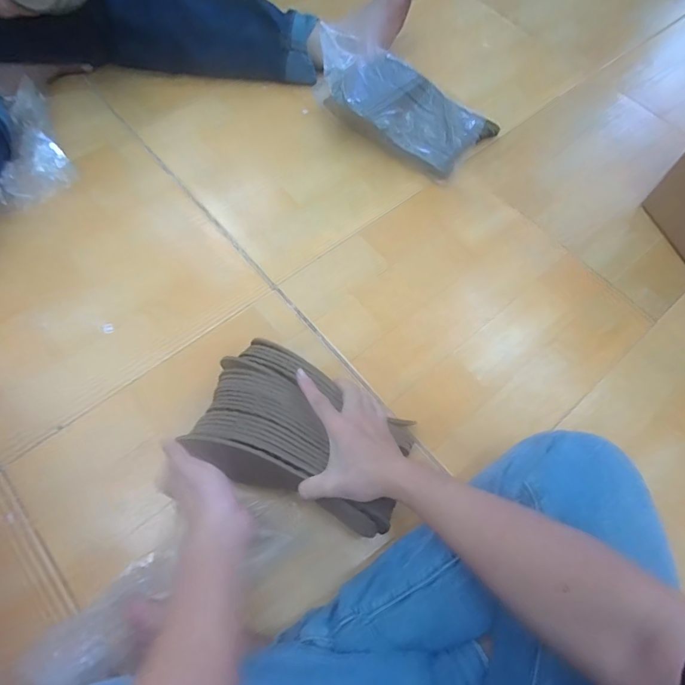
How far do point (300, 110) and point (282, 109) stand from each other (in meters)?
0.032

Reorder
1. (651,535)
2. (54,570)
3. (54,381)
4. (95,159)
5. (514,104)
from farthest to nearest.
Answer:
(514,104)
(95,159)
(54,381)
(54,570)
(651,535)

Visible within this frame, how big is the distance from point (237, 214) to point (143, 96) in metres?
0.325

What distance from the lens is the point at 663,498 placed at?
0.576 meters

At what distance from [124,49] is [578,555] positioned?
0.971 metres

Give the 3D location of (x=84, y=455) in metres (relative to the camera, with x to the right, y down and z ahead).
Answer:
(-0.307, 0.135, 0.547)

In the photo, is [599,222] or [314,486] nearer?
[314,486]

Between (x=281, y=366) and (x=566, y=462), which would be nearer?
(x=566, y=462)

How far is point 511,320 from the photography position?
26.00 inches

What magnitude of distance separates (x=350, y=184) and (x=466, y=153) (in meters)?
0.215

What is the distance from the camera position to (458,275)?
696 millimetres

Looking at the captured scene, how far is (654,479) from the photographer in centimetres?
58.6

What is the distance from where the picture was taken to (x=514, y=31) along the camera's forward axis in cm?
97.5

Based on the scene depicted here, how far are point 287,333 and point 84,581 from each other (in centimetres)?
36.5

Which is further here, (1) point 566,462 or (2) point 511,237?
(2) point 511,237

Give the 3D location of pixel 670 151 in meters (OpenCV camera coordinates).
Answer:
(0.594, -0.346, 0.832)

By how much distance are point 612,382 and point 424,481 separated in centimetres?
37.2

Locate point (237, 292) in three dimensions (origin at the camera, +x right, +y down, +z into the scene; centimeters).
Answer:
(-14.9, -7.1, 65.1)

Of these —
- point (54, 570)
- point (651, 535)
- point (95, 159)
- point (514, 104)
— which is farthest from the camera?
point (514, 104)

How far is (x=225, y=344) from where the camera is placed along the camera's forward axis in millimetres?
617

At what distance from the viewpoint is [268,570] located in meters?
0.513

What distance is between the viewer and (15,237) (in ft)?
2.202

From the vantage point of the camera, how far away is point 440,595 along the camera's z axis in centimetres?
41.1
